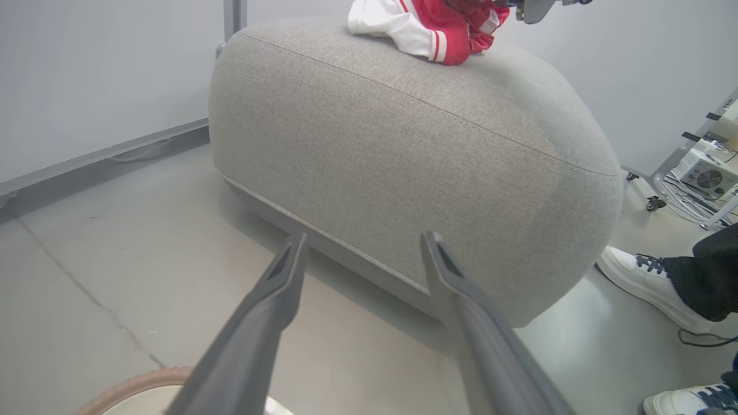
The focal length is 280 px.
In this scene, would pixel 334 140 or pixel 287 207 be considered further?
pixel 287 207

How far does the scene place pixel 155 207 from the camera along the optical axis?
49.9cm

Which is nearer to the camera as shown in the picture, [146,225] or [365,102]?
[365,102]

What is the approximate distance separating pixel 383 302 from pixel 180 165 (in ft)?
1.672

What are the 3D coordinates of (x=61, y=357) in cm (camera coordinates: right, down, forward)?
(-35.3, 18.1, 30.2)

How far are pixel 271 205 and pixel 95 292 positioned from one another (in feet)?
0.847

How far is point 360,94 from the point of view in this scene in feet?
0.992

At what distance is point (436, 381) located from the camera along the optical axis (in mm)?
394

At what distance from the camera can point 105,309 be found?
1.160 feet

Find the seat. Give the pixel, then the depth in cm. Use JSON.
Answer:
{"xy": [403, 161], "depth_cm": 29.8}

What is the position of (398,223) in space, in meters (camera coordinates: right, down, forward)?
(0.037, 0.027, 0.334)

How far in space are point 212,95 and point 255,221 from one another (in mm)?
233

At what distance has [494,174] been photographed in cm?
27.1

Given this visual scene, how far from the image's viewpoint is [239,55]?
0.354 meters

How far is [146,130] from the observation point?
0.569 m

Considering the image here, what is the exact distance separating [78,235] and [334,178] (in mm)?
422

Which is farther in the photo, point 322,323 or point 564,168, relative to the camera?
point 322,323

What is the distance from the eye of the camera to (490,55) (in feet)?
1.366
